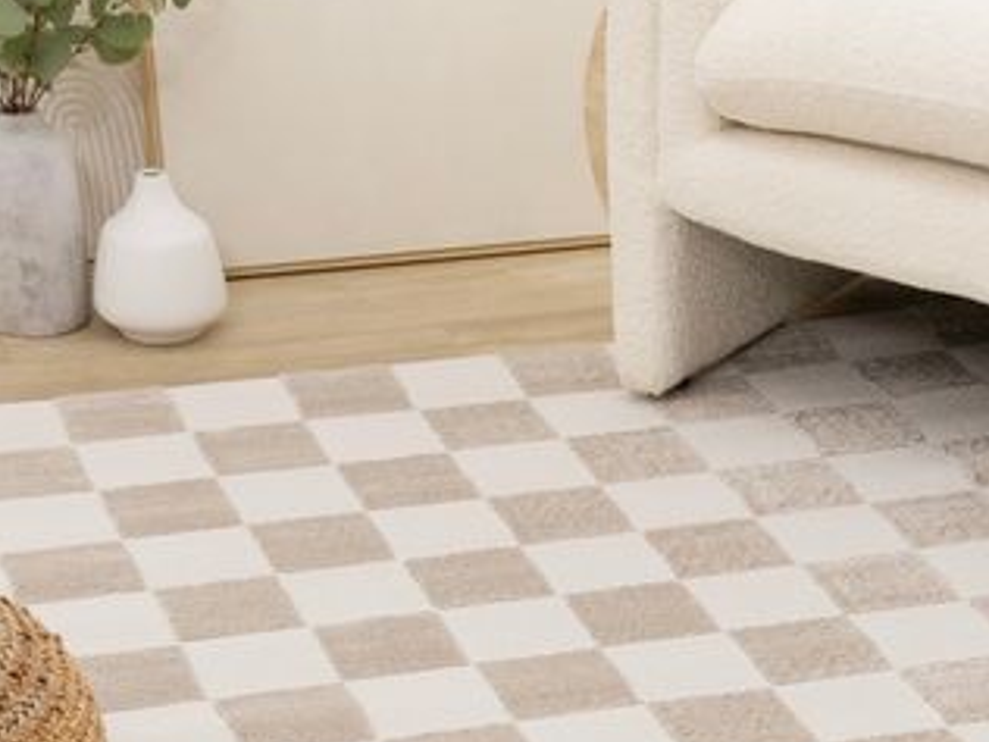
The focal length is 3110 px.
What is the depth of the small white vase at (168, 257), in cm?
358.8
